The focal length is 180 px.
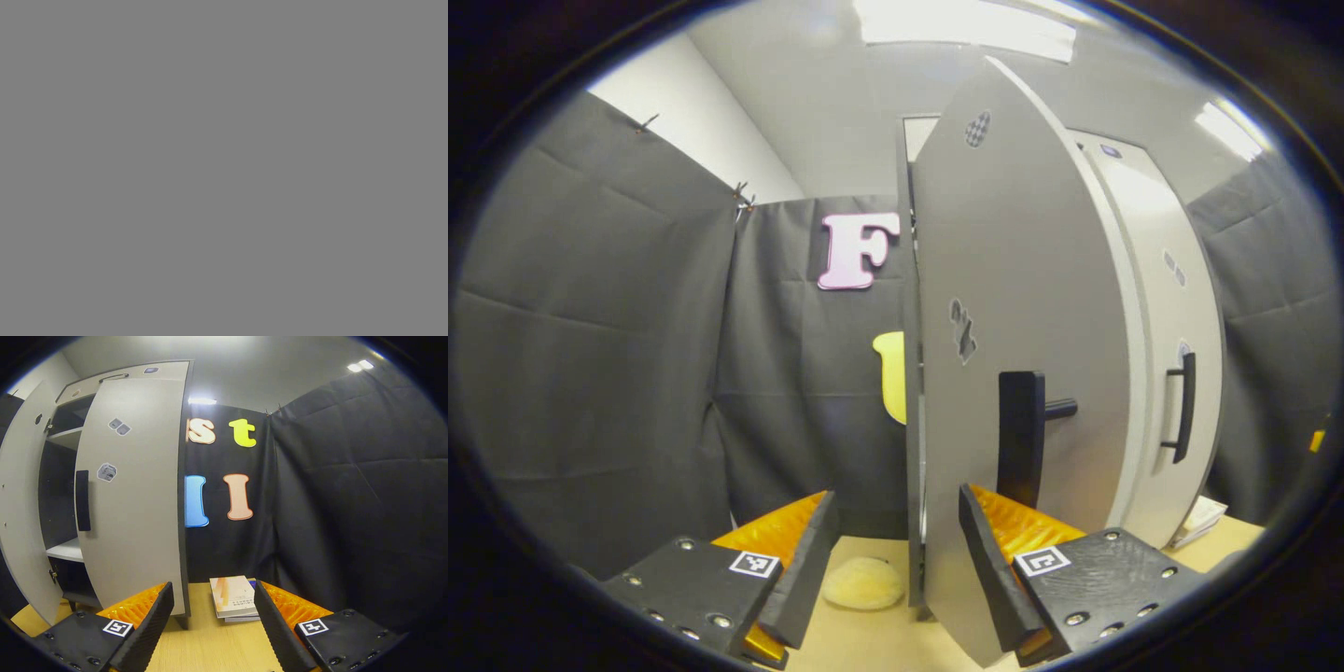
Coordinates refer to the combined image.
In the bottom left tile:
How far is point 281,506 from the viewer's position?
0.998m

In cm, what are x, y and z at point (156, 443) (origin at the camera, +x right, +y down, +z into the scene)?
(-14.6, -15.3, 33.2)

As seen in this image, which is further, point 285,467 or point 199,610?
point 285,467

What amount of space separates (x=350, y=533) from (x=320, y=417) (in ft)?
2.212

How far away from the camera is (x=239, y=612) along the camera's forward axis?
48.2 centimetres

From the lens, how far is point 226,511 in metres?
0.946

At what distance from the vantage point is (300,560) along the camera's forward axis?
833mm

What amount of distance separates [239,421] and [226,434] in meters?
0.190

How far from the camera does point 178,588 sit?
0.378 metres

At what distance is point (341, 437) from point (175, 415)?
0.717m

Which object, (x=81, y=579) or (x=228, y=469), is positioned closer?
(x=81, y=579)

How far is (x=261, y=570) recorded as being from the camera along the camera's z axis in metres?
1.024

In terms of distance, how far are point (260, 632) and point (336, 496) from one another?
0.719 metres

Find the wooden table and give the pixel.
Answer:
(201, 646)

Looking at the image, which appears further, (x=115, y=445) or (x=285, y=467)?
(x=285, y=467)

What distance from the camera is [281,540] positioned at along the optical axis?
977 millimetres

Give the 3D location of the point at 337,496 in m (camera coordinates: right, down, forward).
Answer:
(0.524, -0.043, 0.655)

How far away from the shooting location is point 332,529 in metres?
0.676
